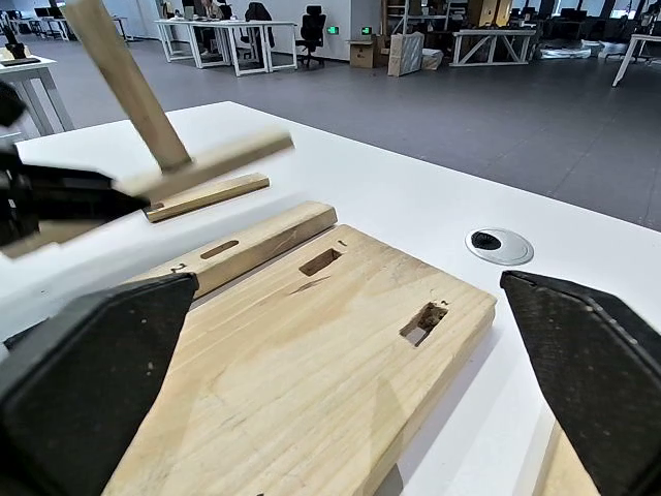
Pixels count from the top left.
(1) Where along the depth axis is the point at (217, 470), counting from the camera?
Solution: Looks like 126 mm.
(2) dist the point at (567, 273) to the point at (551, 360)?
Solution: Approximately 227 mm.
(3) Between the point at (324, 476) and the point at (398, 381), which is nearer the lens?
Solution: The point at (324, 476).
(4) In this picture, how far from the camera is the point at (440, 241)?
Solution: I'd say 293 mm.
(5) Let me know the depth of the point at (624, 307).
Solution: About 61 mm from the camera.
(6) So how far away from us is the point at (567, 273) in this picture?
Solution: Maybe 256 mm.
